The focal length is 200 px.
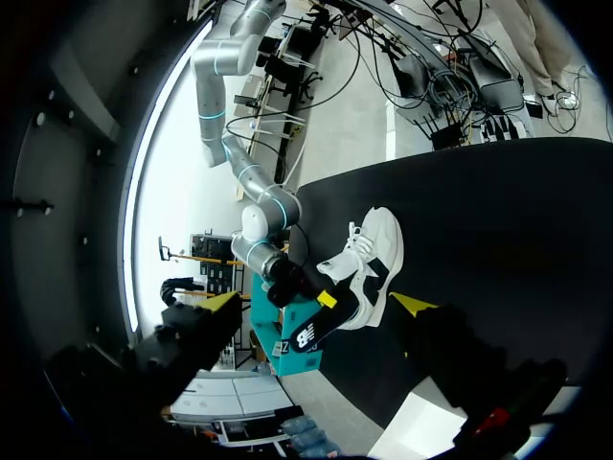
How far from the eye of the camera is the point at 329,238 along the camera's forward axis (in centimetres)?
66.1

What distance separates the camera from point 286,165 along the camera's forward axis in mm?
3402

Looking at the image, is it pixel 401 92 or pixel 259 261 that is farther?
pixel 401 92

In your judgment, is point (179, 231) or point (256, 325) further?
point (179, 231)

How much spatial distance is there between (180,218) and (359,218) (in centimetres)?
308.4

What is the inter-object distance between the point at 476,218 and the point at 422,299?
18.9 cm

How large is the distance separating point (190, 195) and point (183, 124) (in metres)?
1.262

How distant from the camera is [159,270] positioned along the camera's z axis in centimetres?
254.6

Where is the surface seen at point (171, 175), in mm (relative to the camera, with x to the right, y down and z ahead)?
(-2219, -787, 2583)

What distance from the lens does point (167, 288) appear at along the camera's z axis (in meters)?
2.017

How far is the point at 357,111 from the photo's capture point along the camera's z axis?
5.930ft

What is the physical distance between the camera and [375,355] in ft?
1.344

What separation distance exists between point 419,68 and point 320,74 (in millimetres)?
2528

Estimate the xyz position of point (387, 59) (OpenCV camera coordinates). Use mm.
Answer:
(745, -1621, 1371)

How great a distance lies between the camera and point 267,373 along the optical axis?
2686mm

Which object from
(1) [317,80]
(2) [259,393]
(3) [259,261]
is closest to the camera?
(3) [259,261]

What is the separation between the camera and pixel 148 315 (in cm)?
242.2

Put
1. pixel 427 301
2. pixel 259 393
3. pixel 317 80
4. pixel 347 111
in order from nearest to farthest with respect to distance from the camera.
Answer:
pixel 427 301 → pixel 347 111 → pixel 259 393 → pixel 317 80

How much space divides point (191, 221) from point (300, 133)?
226.4 cm

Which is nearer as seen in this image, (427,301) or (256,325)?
(427,301)

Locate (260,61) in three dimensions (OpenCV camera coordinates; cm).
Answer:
(-77.9, -248.1, 224.1)

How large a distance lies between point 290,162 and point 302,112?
3.081ft

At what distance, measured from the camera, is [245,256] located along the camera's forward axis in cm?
56.0
